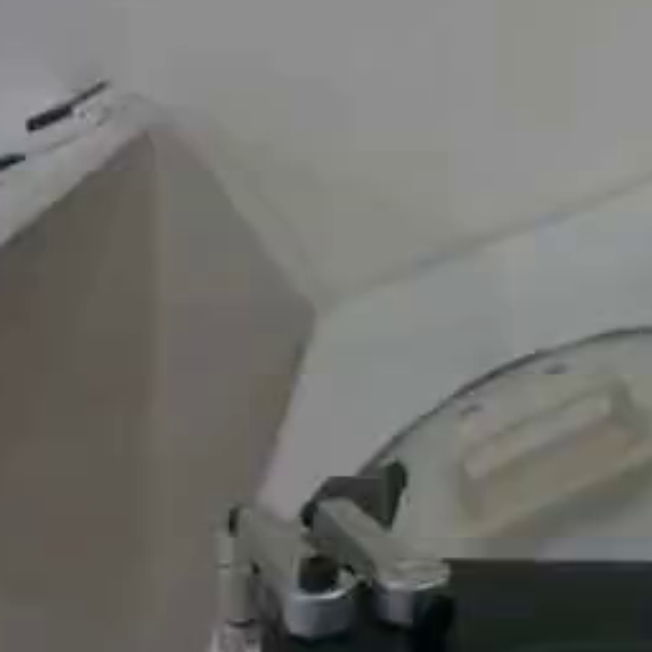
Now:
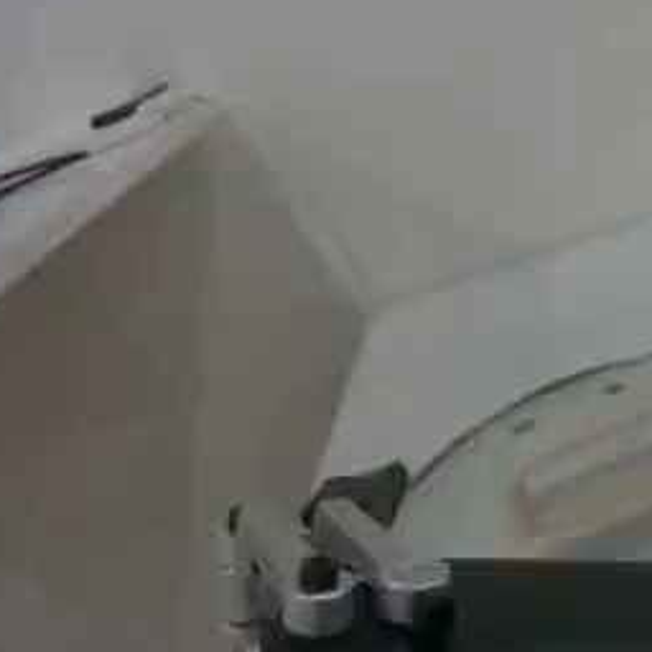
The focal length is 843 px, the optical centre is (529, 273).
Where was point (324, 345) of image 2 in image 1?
[275, 341]
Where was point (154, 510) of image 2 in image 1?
[109, 514]
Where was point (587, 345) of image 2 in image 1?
[532, 331]
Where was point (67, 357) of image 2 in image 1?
[13, 363]
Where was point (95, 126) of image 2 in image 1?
[31, 128]
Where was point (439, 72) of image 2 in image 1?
[379, 66]
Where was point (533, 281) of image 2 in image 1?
[480, 270]
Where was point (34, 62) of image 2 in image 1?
out of view
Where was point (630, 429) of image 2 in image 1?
[566, 410]
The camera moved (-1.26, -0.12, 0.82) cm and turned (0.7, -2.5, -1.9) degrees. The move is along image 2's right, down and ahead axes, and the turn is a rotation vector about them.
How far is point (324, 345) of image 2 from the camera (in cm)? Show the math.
Same point in image 1: (275, 341)
Lens distortion: small
Without the rotation = (275, 341) rotated by (-0.7, 2.5, 1.9) degrees = (312, 343)
Parallax in x = 312 − 324 = -12 px
Pixels from centre = 312 − 529 = -217 px
Depth = (focal length × move right − pixels from centre × move ahead) / parallax = (843 × (-1.26) − (-217) × 0.82) / (-12) = (-1062.18 − (-177.94)) / (-12) = -884.24 / (-12) = 73.7 cm
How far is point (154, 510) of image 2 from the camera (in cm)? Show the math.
Same point in image 1: (109, 514)
Lens distortion: small
Without the rotation = (109, 514) rotated by (-0.7, 2.5, 1.9) degrees = (145, 507)
Parallax in x = 145 − 154 = -9 px, too small to triangulate
Depth by eye ≈ 77.3 cm
